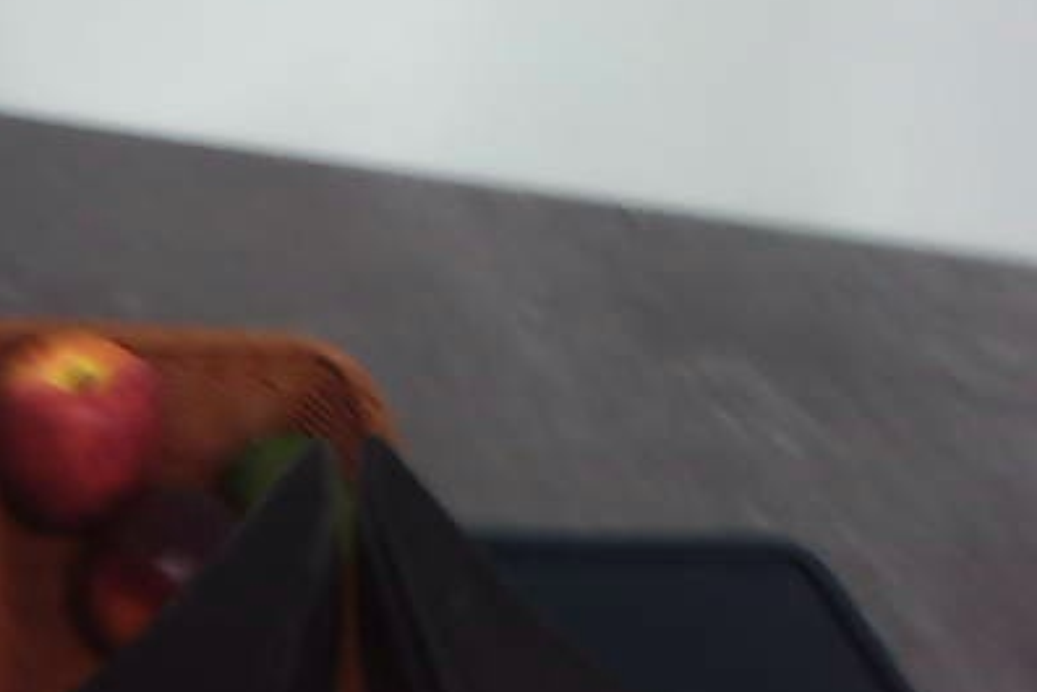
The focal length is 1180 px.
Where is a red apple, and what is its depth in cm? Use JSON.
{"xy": [77, 403], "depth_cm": 46.6}
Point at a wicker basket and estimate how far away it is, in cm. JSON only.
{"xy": [1, 646], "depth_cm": 43.1}
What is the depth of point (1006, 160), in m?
1.074
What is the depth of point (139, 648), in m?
0.083
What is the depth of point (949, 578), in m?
0.682
